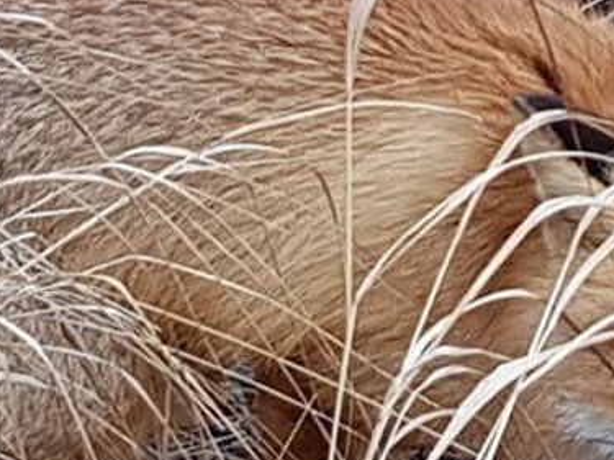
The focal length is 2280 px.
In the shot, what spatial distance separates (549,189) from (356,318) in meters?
0.34

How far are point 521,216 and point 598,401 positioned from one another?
30 cm

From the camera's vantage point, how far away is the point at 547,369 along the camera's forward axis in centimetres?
298

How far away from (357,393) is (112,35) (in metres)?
0.80

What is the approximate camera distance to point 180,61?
3630mm

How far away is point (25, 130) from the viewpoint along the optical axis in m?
3.67

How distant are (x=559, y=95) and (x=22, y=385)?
36.7 inches

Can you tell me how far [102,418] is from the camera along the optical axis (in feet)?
11.5

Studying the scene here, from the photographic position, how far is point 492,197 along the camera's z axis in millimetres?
3417

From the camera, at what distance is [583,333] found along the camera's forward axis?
300 centimetres

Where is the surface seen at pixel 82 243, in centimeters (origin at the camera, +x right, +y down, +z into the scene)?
(-35, 2, 356)

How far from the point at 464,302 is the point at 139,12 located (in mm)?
1082

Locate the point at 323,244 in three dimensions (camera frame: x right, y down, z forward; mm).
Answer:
(25, 23, 3506)

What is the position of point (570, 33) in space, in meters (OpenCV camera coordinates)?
(0.42, -0.31, 3.60)

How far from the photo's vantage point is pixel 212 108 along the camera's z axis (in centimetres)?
359

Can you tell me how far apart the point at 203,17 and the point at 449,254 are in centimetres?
85

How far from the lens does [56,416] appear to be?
355cm

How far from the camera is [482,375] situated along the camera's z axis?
337 centimetres
